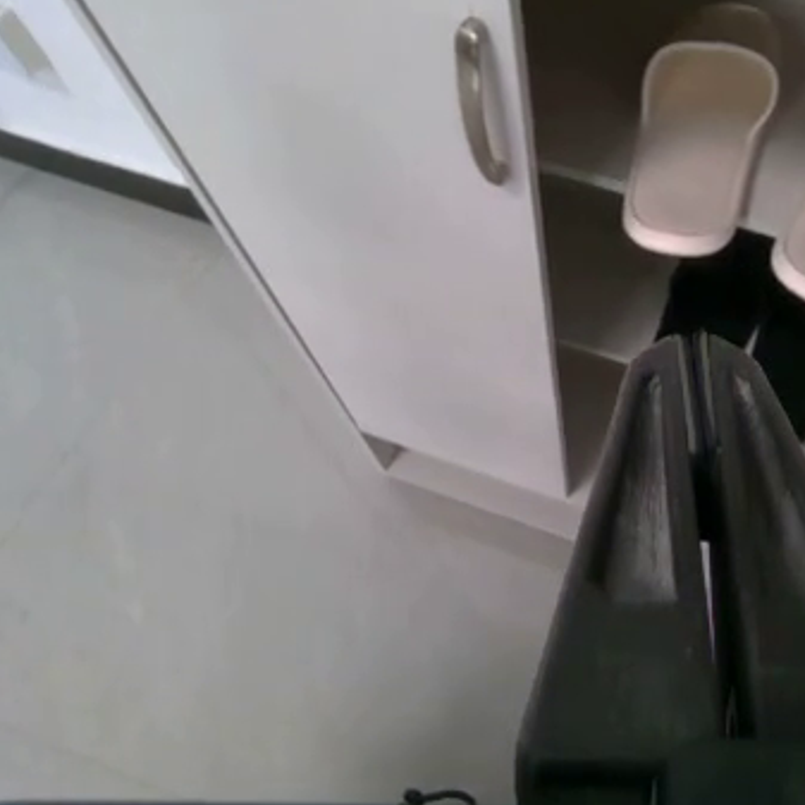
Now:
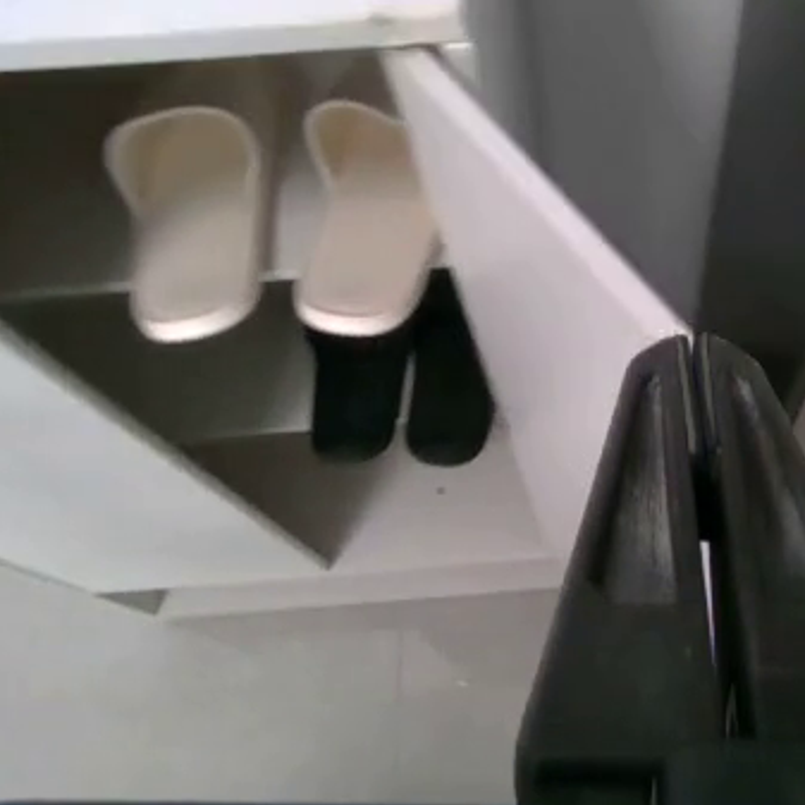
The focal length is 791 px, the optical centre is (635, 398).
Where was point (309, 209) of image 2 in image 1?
[794, 175]
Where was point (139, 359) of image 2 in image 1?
hidden
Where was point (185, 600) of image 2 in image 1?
[413, 465]
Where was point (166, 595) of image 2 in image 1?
[401, 454]
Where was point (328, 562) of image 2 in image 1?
[570, 489]
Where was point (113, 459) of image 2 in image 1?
[503, 329]
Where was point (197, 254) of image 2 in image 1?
[691, 180]
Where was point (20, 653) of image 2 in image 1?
[264, 454]
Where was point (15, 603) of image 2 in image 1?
[275, 410]
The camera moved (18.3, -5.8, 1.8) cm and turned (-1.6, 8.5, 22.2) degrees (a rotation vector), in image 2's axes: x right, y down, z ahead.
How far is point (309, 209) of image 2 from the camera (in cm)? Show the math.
Match in image 1: (794, 175)
Lens distortion: small
With the camera's turn undone = (794, 175) rotated by (1.6, -8.5, -22.2) degrees = (579, 133)
Disparity in x = 579 − 309 = 270 px
Pixels from centre = 579 − 635 = -56 px
Depth = (focal length × move right − pixels from centre × move ahead) / disparity = (791 × 18.3 − (-56) × 1.8) / 270 = (14475.3 − (-100.8)) / 270 = 14576.1 / 270 = 54.0 cm
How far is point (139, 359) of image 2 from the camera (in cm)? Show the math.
Match in image 1: hidden, so can't triangulate
Depth ≈ 76.6 cm
